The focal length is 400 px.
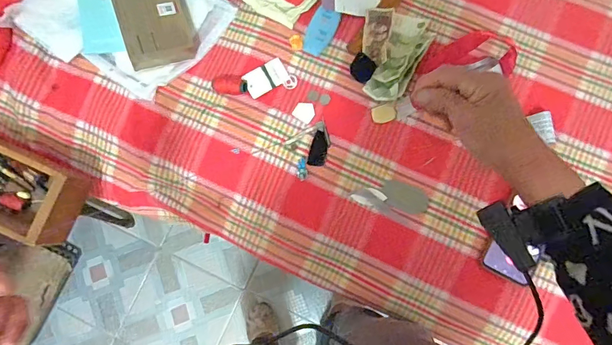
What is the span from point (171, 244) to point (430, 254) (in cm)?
89.3

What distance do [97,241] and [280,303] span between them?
0.612 m

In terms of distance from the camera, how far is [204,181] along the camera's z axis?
646mm

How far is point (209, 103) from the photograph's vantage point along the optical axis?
664mm

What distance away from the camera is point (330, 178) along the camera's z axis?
0.636 metres

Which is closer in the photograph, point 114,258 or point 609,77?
point 609,77

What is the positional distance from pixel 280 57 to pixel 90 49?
322 mm

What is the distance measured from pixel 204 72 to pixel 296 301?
798 millimetres

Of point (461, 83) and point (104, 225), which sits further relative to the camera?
point (104, 225)

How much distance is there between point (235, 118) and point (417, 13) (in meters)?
0.357

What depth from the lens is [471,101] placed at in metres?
0.383

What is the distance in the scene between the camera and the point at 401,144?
0.647m

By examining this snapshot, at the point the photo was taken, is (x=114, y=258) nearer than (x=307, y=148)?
No

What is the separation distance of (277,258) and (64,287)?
94.3 centimetres

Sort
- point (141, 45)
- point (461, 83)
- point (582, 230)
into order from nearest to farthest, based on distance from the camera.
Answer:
point (582, 230)
point (461, 83)
point (141, 45)

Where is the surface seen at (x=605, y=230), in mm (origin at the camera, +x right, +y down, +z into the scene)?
(241, 47, 322)

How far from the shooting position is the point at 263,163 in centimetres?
64.2

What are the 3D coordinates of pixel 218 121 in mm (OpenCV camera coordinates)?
(-143, -84, 653)

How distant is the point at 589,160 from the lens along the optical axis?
63.1 cm

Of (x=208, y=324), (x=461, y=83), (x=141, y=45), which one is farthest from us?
(x=208, y=324)

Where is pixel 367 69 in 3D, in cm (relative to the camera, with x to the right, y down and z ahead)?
(10.0, -16.8, 65.2)

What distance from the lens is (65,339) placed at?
48.72 inches

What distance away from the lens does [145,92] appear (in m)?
0.665
